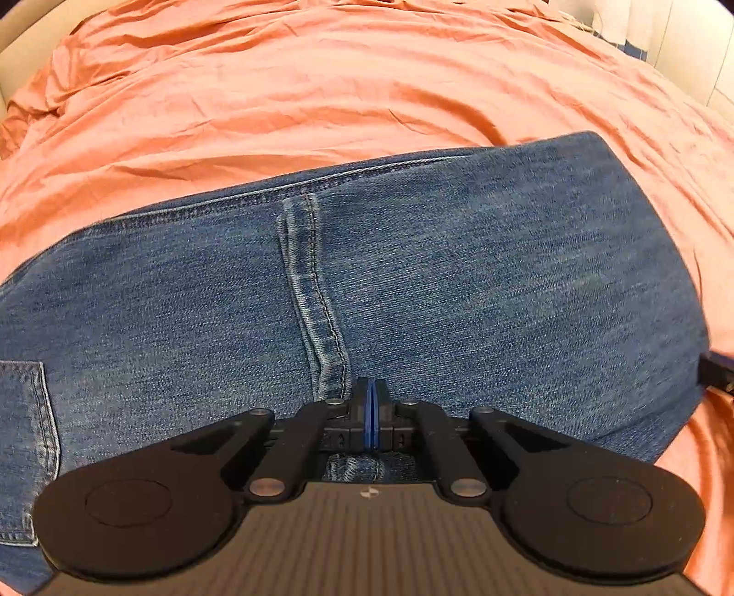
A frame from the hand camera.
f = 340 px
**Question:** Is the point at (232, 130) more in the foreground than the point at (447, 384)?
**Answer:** no

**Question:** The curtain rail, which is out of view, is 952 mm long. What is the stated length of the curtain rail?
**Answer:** The curtain rail is 952 mm long.

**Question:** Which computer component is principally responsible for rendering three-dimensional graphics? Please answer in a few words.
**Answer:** The graphics processing unit (GPU)

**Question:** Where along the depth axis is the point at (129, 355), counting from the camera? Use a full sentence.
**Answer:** From the lens, the point at (129, 355) is about 14.9 cm away.

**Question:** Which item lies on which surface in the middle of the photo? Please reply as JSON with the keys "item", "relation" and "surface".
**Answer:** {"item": "denim garment", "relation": "on", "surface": "orange fabric sheet"}

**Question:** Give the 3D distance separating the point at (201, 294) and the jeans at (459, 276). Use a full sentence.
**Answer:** Taking depth into account, the point at (201, 294) and the jeans at (459, 276) are 13.4 cm apart.

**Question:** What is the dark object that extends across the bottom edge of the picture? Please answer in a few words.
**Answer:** A robotic gripper

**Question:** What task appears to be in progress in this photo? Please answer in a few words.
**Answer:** Folding a garment

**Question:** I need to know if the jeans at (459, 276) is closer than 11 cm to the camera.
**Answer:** no

